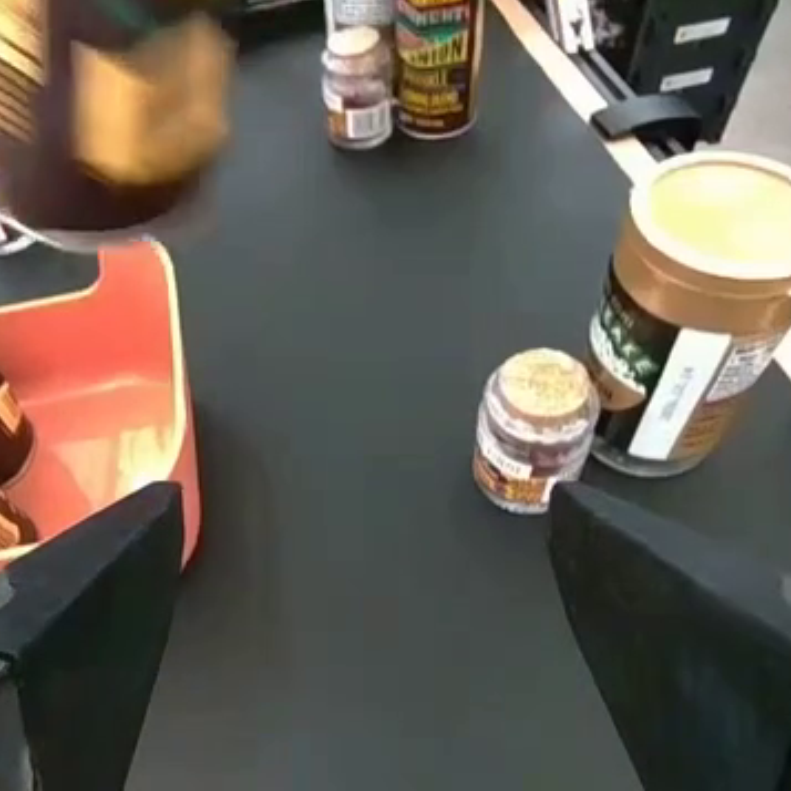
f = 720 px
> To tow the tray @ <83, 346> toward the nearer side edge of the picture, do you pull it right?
no
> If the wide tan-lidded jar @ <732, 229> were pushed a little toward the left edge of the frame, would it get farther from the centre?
no
